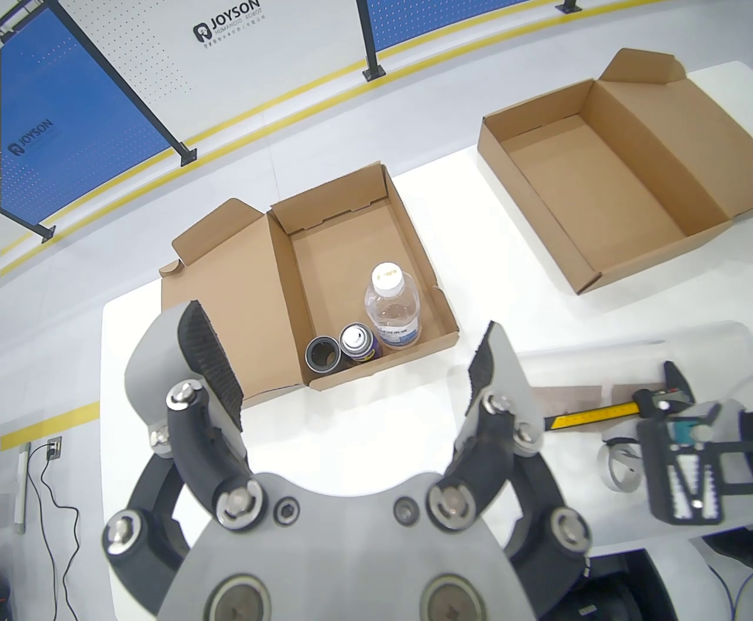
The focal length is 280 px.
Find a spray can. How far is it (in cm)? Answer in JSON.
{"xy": [359, 343], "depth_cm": 34.0}
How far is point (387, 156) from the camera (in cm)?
163.0
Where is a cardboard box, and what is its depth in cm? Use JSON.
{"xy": [626, 169], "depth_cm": 43.7}
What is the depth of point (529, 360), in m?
0.386
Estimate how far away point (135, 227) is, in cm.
194.4
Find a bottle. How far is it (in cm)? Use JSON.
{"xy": [393, 304], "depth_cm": 29.4}
